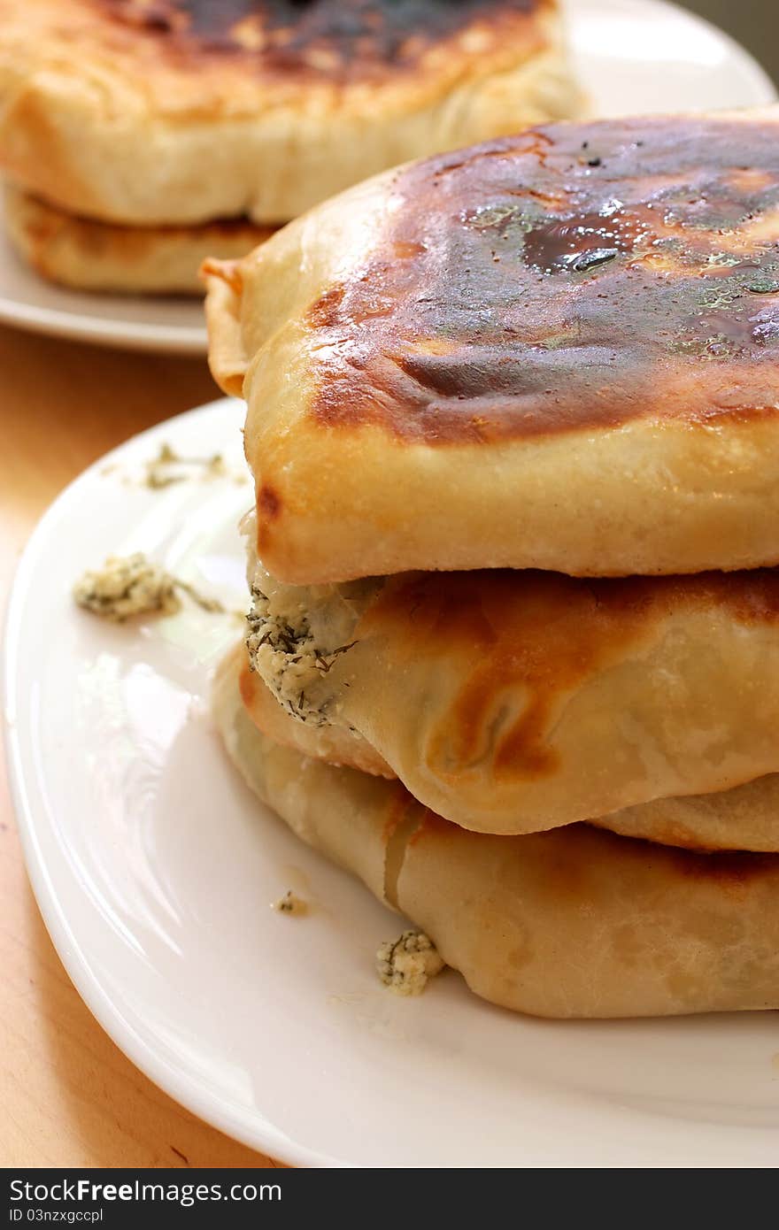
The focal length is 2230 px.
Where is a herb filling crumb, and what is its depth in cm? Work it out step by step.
Pixel: (134, 589)
Edges: (74, 586), (220, 603)
Size in the image = sqrt((220 - 74)^2 + (603 - 586)^2) = 147 px
Physical size: about 2.7 cm
Depth = focal length * physical size / size in the image = 2230 * 2.7 / 147 = 41.0 cm
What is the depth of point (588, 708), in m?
0.32
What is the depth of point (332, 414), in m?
0.32
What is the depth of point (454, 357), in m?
0.32
